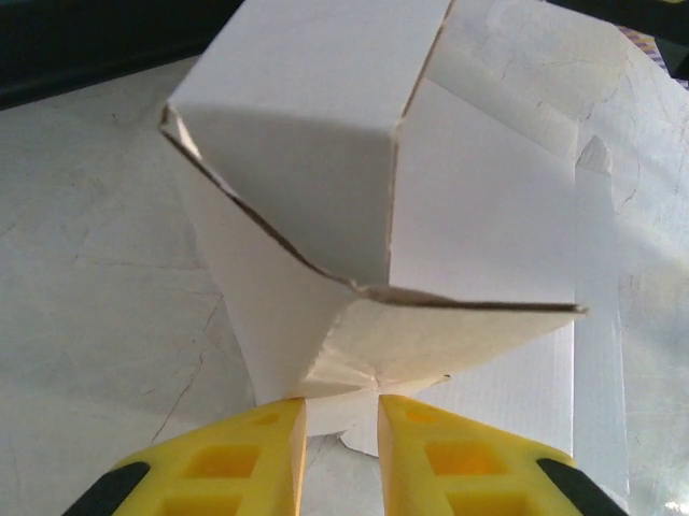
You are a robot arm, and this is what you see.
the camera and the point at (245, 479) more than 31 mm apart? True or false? true
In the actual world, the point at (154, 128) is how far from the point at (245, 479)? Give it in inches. 7 in
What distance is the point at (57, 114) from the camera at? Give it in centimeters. 17 cm
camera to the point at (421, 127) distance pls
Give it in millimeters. 252 mm
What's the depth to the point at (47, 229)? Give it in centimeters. 15 cm
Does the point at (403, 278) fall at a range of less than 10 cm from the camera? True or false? false
